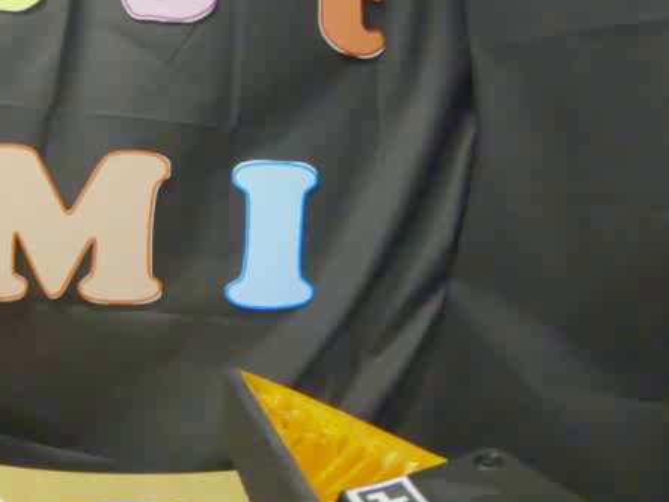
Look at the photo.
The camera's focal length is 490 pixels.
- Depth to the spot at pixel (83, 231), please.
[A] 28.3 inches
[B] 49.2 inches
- [A] 28.3 inches
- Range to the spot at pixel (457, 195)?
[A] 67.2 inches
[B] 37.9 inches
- [B] 37.9 inches
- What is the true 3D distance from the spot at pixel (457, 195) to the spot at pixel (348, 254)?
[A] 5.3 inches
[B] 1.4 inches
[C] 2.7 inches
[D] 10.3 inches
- [D] 10.3 inches
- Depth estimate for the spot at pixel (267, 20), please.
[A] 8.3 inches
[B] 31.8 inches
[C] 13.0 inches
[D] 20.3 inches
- [B] 31.8 inches
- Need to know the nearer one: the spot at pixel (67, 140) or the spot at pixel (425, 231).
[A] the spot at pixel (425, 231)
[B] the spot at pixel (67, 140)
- [B] the spot at pixel (67, 140)
